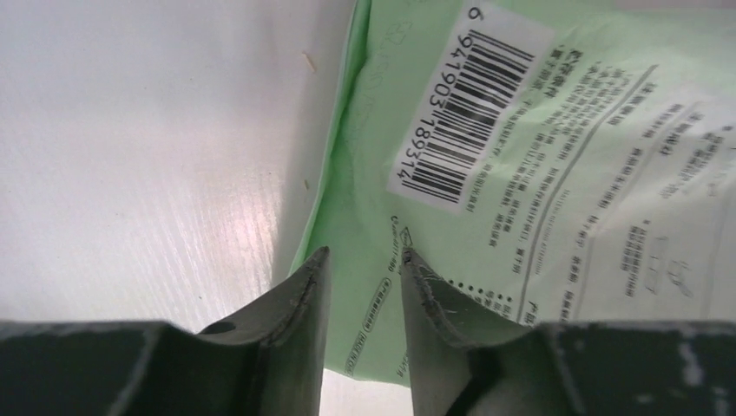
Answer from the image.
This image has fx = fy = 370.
Estimate the camera's range to pixel (463, 96). Roughly is fine. 14cm
Looking at this photo, is pixel (292, 148) or pixel (515, 168) farther from where the picture was taken? pixel (292, 148)
Looking at this photo, what's the depth of pixel (591, 352)? Roughly is fine. 3cm
Tell me the distance from the viewpoint to pixel (45, 173). Roughly is fine. 15cm
Judging from the image, how far is pixel (334, 348) from pixel (591, 352)? Roughly is fine. 17cm
